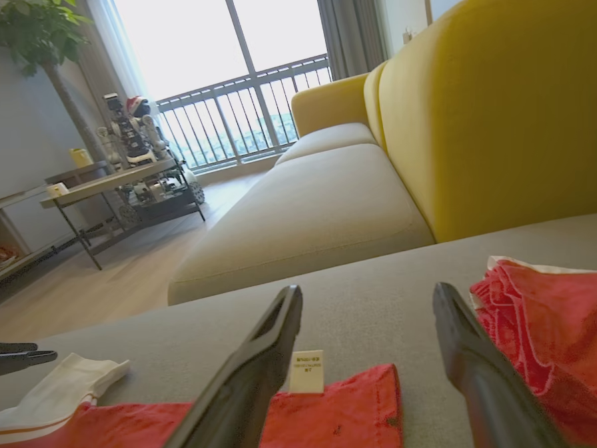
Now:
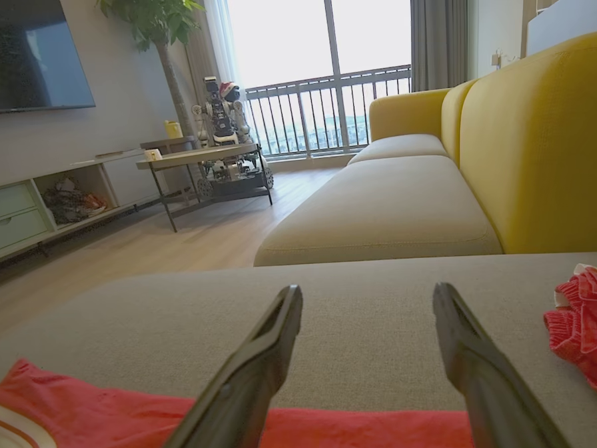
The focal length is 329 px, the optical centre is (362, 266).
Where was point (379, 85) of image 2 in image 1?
[298, 78]
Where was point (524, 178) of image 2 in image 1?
[437, 159]
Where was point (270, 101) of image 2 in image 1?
[186, 110]
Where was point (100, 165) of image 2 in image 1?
[0, 211]
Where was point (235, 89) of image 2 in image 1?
[144, 102]
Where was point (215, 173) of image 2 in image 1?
[138, 196]
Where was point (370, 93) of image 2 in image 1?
[290, 87]
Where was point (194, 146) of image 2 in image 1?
[107, 171]
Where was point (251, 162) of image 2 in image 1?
[175, 178]
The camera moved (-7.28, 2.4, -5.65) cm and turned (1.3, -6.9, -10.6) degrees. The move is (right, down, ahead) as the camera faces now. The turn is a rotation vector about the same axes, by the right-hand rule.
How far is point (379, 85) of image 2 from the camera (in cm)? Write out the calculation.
Match in image 1: (298, 78)
Lens distortion: small
With the camera's turn undone = (298, 78) rotated by (-1.3, 6.9, 10.6) degrees = (373, 85)
Disparity in x = 373 − 379 = -6 px, too small to triangulate
Depth by eye ≈ 370.5 cm
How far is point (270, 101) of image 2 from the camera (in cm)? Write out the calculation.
Match in image 1: (186, 110)
Lens distortion: small
With the camera's turn undone = (186, 110) rotated by (-1.3, 6.9, 10.6) degrees = (264, 102)
Disparity in x = 264 − 270 = -6 px, too small to triangulate
Depth by eye ≈ 397.1 cm
